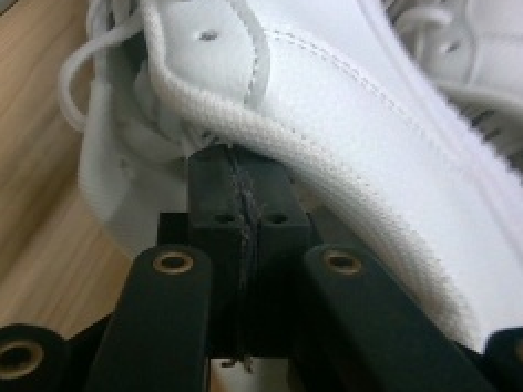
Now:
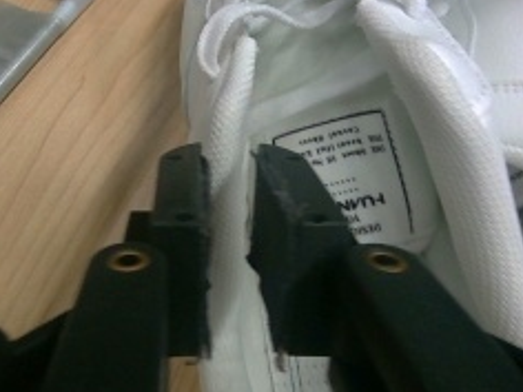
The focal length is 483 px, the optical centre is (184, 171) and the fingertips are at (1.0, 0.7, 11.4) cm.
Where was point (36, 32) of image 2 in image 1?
out of view
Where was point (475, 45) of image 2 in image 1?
[473, 2]
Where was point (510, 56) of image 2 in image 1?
[505, 14]
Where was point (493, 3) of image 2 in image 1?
out of view
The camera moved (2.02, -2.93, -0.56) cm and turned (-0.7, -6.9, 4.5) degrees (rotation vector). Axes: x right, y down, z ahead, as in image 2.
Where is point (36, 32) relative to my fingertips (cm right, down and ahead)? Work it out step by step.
In image 1: out of view, so can't triangulate
Depth ≈ 25.4 cm
Right of the camera = (x − centre x) × depth / focal length = (36 − 184) × 25.4 / 483 = -7.8 cm
Down from the camera = (y − centre y) × depth / focal length = (32 − 171) × 25.4 / 483 = -7.3 cm
Offset = (right, down, depth) − fingertips = (-7.8, -7.3, 25.4) − (1.0, 0.7, 11.4) = (-8.8, -8.0, 14.0) cm
Would the fingertips close on that exact spot? no
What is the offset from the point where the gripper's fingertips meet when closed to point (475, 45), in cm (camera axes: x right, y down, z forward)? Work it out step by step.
In image 1: (473, 2)
Lens distortion: small
Without the rotation = (473, 2) rotated by (0.7, 6.9, -4.5) degrees = (544, -46)
Disparity in y = -46 − 45 = -91 px
Pixels from centre = -46 − 171 = -217 px
Depth = (focal length × move down − pixels from centre × move ahead) / disparity = (483 × (-2.93) − (-217) × (-0.56)) / (-91) = (-1415.19 − 121.52) / (-91) = -1536.71 / (-91) = 16.9 cm
Right of the camera = (x − centre x) × depth / focal length = (475 − 184) × 16.9 / 483 = 10.2 cm
Down from the camera = (y − centre y) × depth / focal length = (45 − 171) × 16.9 / 483 = -4.4 cm
Offset = (right, down, depth) − fingertips = (10.2, -4.4, 16.9) − (1.0, 0.7, 11.4) = (9.2, -5.1, 5.5) cm
Would the fingertips close on that exact spot? no
